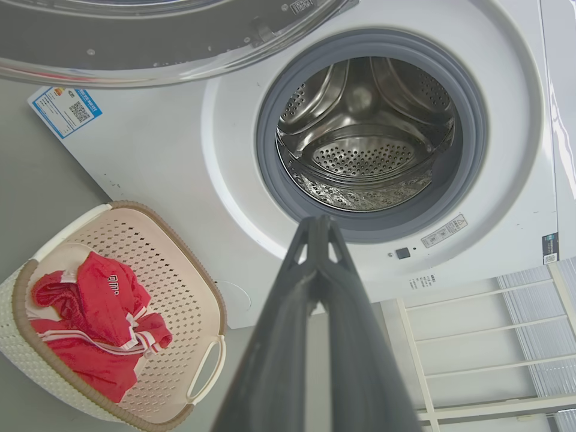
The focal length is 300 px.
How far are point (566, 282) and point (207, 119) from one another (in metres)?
2.235

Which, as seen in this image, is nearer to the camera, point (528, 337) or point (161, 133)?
point (161, 133)

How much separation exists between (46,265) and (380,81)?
755 mm

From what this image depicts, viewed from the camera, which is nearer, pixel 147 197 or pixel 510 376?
pixel 147 197

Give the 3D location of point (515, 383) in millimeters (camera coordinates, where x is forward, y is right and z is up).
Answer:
(1612, 1360, -1015)

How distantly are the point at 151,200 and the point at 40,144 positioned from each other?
20.0 cm

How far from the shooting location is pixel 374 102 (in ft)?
2.487

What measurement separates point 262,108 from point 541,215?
1.523 feet

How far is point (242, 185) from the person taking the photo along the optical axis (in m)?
0.523

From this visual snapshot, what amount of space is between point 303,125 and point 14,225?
63.6 centimetres

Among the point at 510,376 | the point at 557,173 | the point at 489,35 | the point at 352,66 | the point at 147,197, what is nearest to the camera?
the point at 489,35

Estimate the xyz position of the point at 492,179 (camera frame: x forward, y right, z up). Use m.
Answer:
(0.416, 0.312, 0.055)

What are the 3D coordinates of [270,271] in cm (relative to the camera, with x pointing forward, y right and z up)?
(60.4, -3.4, -11.1)

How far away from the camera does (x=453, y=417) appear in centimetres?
174.0

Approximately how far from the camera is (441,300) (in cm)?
187.1

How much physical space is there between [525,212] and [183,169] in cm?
55.5

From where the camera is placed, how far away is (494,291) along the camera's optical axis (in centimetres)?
172.5

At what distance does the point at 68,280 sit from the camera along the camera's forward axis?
0.460m

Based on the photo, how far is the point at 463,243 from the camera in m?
0.486

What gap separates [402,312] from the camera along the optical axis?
6.540ft

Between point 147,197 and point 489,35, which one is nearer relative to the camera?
point 489,35

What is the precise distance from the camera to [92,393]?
0.359 meters

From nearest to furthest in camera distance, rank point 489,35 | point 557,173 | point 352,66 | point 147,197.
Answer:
point 489,35
point 557,173
point 147,197
point 352,66
